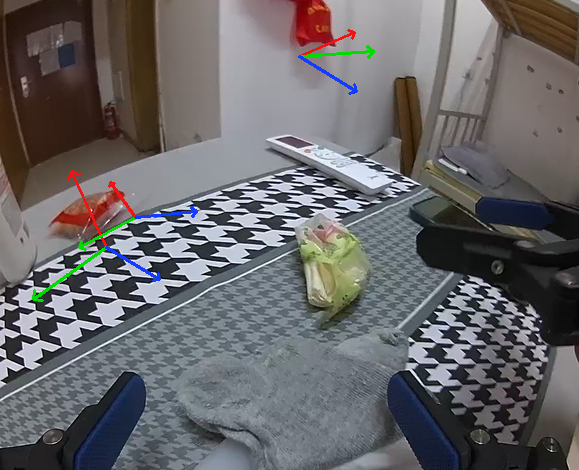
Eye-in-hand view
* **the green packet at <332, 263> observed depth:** 190mm
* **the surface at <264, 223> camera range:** 274mm
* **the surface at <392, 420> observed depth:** 104mm
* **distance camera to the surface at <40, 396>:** 115mm
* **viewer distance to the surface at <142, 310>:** 182mm
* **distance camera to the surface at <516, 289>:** 76mm
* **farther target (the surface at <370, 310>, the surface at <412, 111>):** the surface at <412, 111>
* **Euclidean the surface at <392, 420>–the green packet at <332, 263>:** 106mm
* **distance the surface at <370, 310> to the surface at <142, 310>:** 161mm
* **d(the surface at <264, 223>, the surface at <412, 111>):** 2177mm
